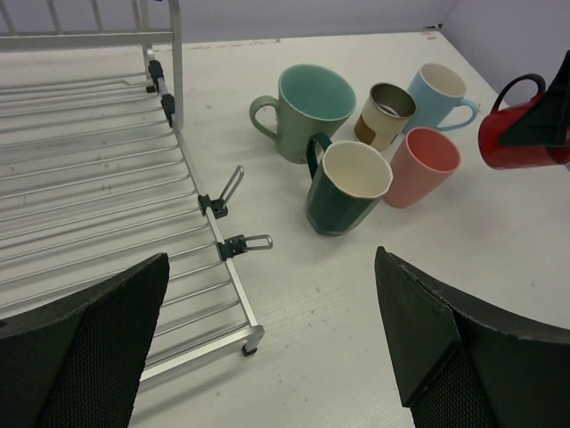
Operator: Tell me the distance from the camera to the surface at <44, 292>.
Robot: ~35.3 cm
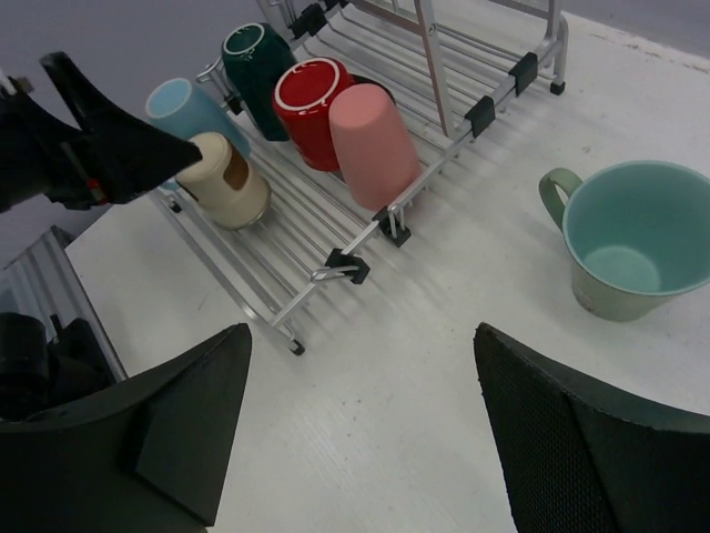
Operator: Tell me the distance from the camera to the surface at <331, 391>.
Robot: ~42.8 cm
